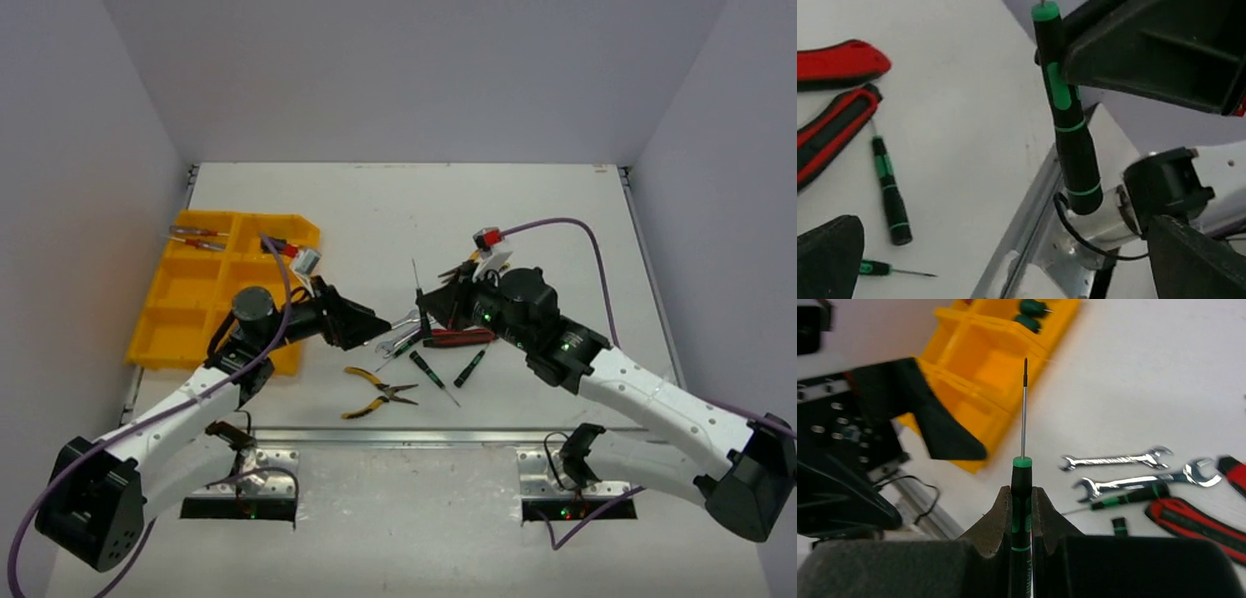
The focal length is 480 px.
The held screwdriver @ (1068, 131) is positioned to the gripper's right.
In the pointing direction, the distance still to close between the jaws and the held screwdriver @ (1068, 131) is 5.0 centimetres.
